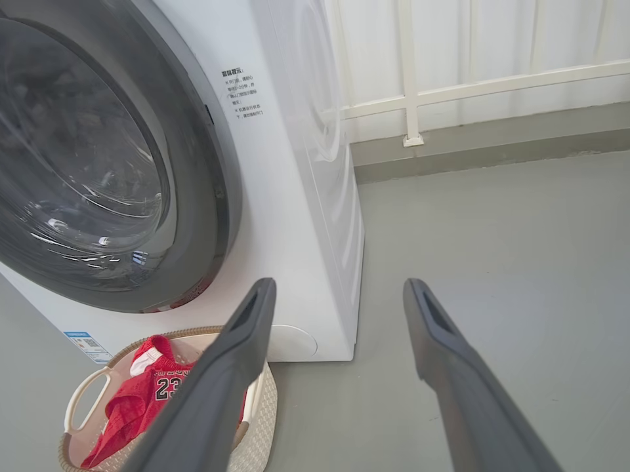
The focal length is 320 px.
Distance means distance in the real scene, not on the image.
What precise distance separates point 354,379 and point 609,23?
44.88 inches

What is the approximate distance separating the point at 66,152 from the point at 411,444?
23.75 inches

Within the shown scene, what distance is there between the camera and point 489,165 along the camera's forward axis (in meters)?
0.98

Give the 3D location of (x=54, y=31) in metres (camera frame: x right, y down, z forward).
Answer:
(-0.235, -0.185, 0.285)

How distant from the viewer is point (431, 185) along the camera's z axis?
3.220 ft

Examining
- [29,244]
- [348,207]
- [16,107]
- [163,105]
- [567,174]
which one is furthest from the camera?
[567,174]

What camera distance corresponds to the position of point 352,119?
1.07 metres

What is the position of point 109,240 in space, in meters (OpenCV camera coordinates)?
(-0.292, 0.006, 0.465)

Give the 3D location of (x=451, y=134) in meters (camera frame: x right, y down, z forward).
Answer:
(0.465, -0.344, 1.063)

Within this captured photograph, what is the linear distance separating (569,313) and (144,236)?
687 millimetres

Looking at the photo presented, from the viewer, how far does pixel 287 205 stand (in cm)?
36.9

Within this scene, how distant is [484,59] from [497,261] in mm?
651

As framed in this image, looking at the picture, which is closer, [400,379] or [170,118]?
[170,118]

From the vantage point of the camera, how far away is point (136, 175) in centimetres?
41.1

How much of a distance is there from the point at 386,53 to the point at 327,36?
0.46 m

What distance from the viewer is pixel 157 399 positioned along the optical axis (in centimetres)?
43.2

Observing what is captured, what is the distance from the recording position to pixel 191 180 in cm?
33.5

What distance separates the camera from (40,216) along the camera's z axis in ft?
1.53

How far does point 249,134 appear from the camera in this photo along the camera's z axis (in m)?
0.33

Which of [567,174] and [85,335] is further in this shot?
[567,174]

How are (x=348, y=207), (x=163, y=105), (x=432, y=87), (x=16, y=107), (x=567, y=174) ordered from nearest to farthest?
(x=163, y=105) → (x=16, y=107) → (x=348, y=207) → (x=567, y=174) → (x=432, y=87)

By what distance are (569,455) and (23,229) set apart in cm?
78.5

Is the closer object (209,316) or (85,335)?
(209,316)
